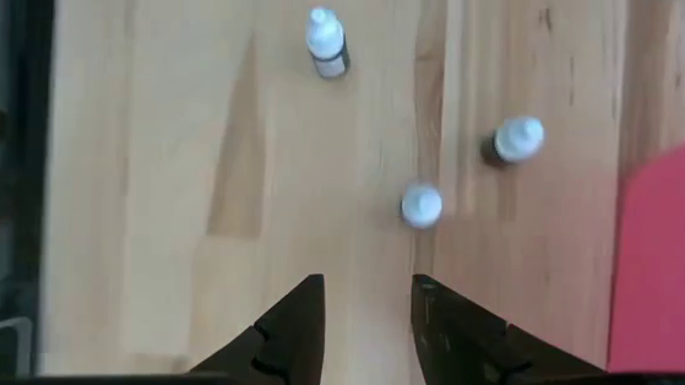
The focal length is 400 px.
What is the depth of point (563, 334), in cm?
20.1
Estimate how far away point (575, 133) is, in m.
0.201
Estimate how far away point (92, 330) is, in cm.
24.0
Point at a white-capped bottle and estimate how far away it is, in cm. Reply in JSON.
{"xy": [325, 37], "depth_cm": 17.6}
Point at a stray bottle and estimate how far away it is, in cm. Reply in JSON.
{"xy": [514, 145], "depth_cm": 16.8}
